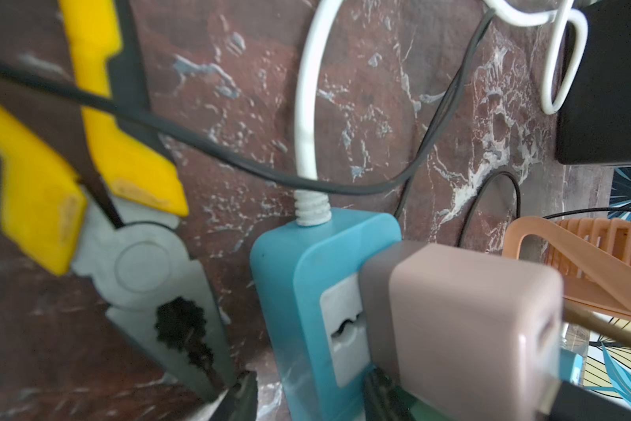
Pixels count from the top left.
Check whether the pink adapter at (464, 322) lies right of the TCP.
Yep.
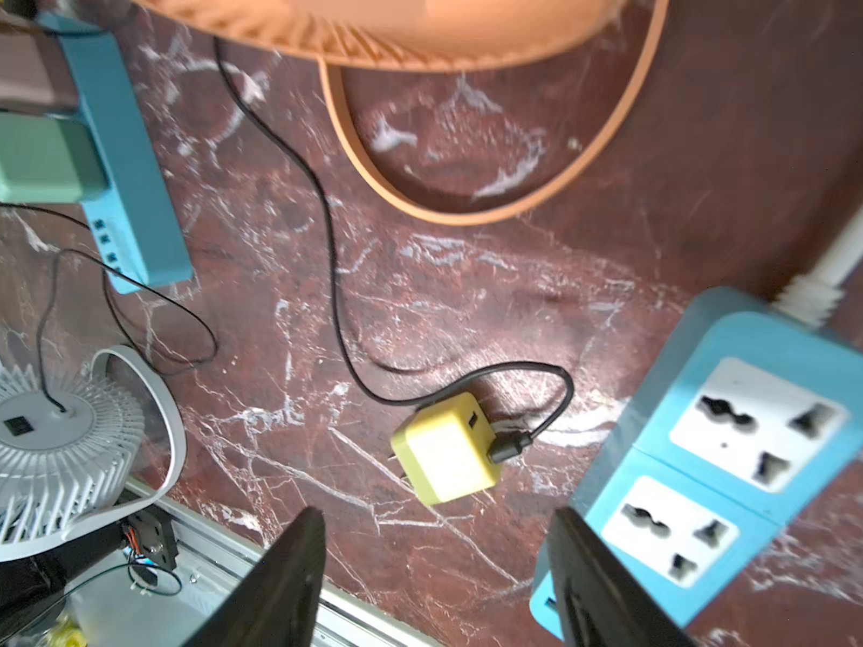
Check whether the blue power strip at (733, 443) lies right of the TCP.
Yep.
